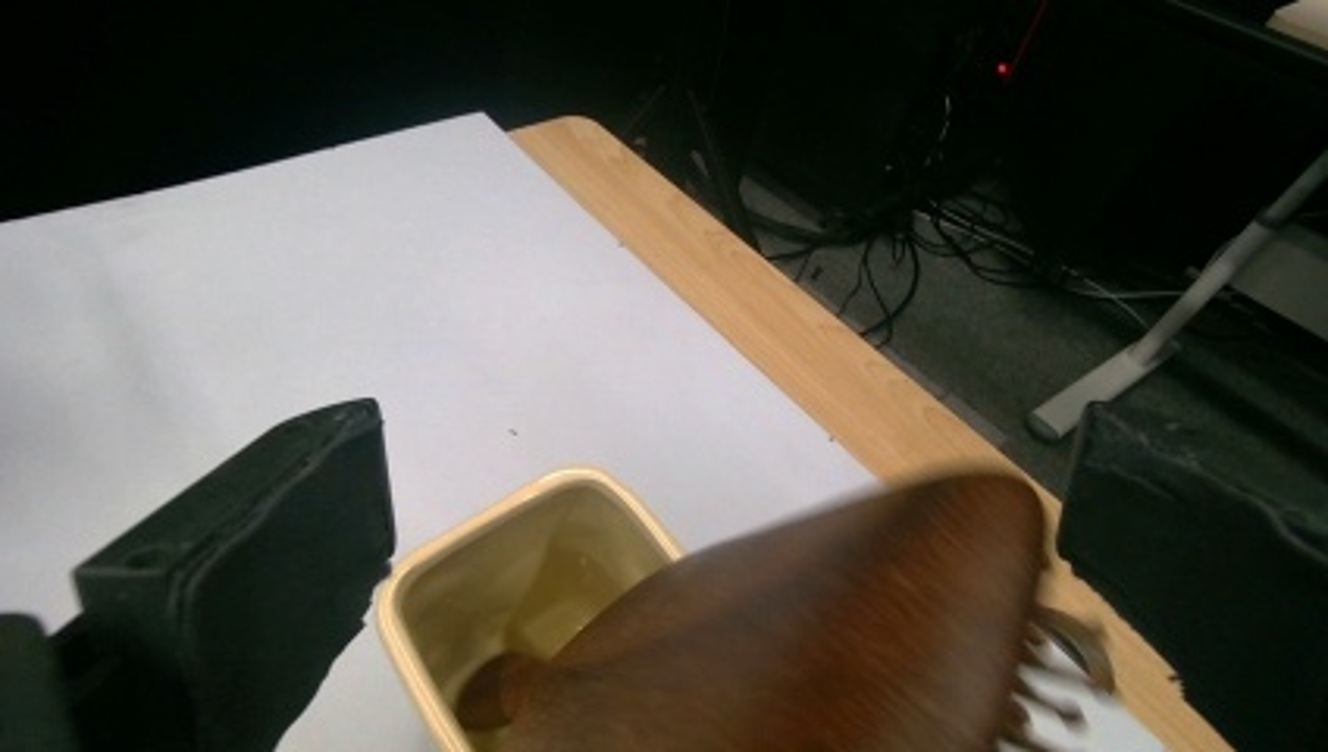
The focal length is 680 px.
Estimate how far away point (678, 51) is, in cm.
134.5
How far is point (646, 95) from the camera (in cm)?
139.9
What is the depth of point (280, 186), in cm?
47.0
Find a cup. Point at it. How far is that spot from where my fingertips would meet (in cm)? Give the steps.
Where the fingertips would meet: pixel (716, 415), depth ≈ 11.2 cm
Cup: pixel (430, 590), depth ≈ 20.4 cm
Ahead = object depth - fingertip depth = 20.4 - 11.2 = 9.2 cm
Right of the fingertips ≈ -7.9 cm
Down from the fingertips ≈ 5.8 cm
Distance = √(ahead² + right² + down²) = √(9.2² + (-7.9)² + 5.8²) = 13.4 cm
